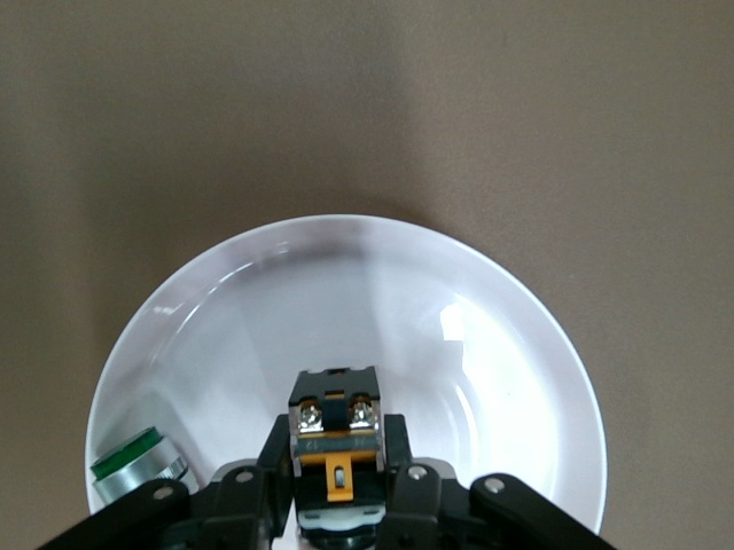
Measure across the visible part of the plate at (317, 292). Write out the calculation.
True size ≈ 16.6 cm
Edges: (108, 358), (588, 378)
Apparent size = √((588 - 108)² + (378 - 358)²) = 480 px
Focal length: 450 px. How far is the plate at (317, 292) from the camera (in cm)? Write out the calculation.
Depth = focal length · true size / apparent size = 450 · 16.6 / 480 = 15.6 cm
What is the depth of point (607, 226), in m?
0.166
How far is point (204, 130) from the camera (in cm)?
16.5
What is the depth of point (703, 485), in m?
0.173
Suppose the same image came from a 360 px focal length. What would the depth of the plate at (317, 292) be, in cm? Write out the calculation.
Depth = focal length · true size / apparent size = 360 · 16.6 / 480 = 12.5 cm
